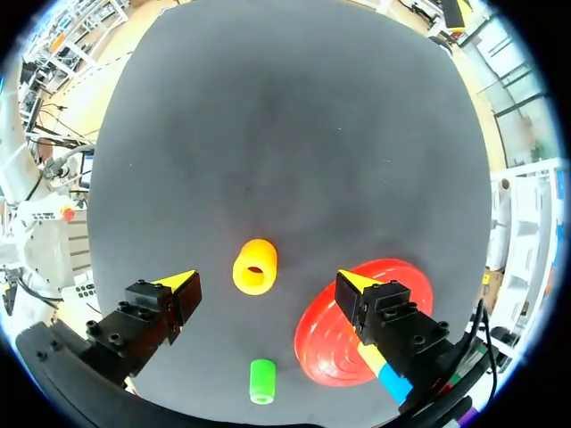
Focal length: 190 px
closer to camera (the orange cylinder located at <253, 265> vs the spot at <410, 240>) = the orange cylinder located at <253, 265>
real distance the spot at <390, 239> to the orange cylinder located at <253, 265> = 13.5cm
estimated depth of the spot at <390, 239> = 15.8cm
